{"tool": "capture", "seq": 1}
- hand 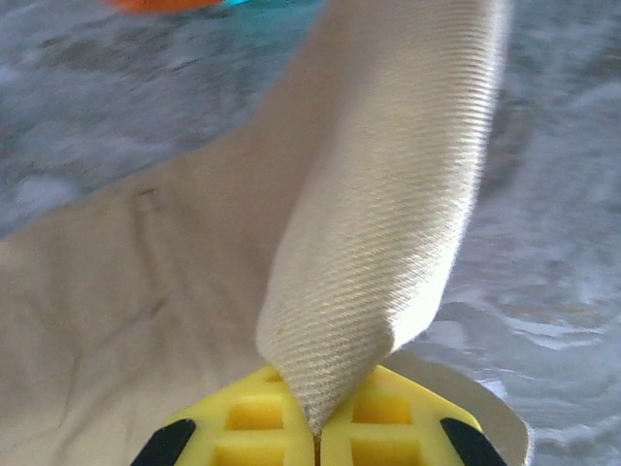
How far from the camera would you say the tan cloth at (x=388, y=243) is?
That's 0.076 metres.
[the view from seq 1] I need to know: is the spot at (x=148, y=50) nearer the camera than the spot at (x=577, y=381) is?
No
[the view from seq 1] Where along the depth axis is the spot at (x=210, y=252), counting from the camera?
0.298 metres or so.
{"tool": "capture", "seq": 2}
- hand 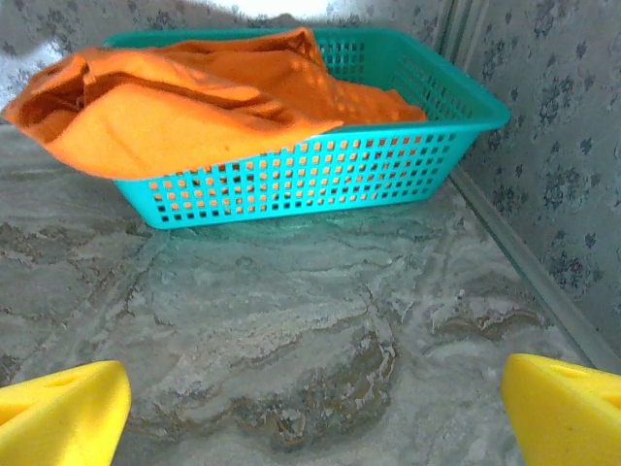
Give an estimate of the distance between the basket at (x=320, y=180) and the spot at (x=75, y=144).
I get 0.180 metres.
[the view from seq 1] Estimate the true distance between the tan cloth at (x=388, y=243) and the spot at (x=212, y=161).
Somewhere around 0.244 metres.
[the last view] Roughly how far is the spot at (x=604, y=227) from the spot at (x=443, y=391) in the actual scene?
The distance is about 0.217 metres.
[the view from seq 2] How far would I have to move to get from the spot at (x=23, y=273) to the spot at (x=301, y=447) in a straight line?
About 0.253 metres apart.
